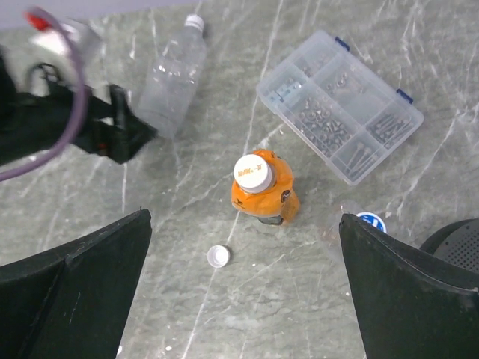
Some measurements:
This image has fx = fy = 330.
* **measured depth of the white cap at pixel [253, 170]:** 270 millimetres
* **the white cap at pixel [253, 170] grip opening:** 30 millimetres
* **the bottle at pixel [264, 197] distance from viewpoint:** 290 millimetres
